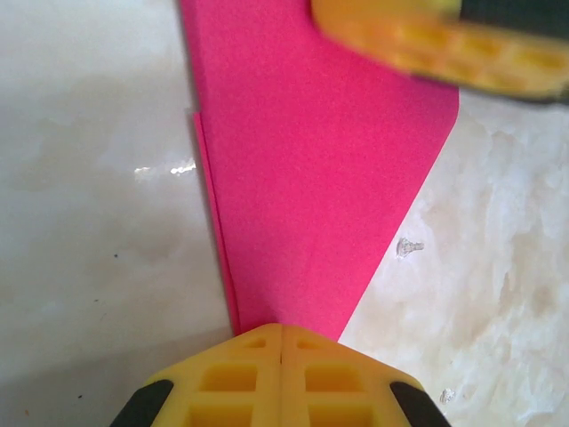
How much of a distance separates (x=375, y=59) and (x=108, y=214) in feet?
0.264

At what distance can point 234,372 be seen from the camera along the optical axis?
7.2 cm

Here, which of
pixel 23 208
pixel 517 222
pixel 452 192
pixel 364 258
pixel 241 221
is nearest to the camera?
pixel 23 208

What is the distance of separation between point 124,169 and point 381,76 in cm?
7.7

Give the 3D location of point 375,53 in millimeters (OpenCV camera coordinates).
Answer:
(26, -44, 93)

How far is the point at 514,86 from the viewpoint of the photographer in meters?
0.083

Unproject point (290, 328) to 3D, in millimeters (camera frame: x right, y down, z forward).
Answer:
(3, 28, 88)

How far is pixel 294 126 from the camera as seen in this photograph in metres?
0.090

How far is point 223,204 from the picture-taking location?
0.082 meters

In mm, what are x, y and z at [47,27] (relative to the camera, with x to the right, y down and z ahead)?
(-42, -34, 62)

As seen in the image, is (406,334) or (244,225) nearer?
(244,225)

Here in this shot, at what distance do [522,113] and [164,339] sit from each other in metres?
0.167

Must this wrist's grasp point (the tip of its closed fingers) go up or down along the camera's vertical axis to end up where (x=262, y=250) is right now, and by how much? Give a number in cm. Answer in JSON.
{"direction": "up", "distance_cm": 2.6}

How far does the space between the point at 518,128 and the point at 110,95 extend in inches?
6.32

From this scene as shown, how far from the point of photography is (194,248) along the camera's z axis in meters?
0.081

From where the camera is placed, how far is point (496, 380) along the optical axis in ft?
0.536

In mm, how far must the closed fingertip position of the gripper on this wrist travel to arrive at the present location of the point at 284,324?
5

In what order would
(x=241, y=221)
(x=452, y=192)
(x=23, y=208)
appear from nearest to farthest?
(x=23, y=208) → (x=241, y=221) → (x=452, y=192)

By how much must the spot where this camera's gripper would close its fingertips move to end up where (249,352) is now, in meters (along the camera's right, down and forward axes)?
(-0.007, -0.005, -0.018)

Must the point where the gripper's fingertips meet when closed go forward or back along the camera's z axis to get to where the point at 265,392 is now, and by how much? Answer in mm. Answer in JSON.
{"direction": "back", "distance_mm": 33}

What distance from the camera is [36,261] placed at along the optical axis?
0.065 m

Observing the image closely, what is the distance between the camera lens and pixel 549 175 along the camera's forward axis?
0.170m

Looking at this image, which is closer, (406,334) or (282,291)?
(282,291)

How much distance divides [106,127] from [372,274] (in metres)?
0.085

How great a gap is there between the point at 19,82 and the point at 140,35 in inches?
0.94

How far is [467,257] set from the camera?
140 mm

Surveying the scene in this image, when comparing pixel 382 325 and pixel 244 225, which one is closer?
pixel 244 225
